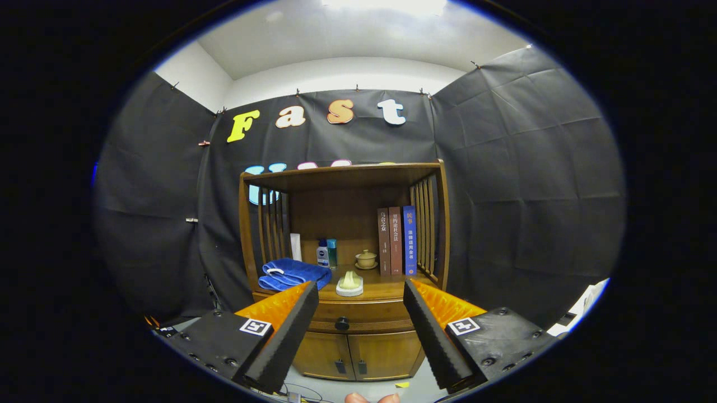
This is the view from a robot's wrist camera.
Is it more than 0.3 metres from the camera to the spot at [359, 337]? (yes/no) yes
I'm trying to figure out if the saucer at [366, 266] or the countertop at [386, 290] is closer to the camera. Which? the countertop
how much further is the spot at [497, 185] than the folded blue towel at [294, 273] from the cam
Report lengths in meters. 0.282 metres
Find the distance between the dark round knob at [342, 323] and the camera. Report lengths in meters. 0.370 metres
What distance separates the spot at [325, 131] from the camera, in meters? 1.180 metres
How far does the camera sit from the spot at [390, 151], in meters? 1.195 metres
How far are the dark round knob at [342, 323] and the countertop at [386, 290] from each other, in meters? 0.174 metres
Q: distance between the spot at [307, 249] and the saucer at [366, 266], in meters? 0.286 metres
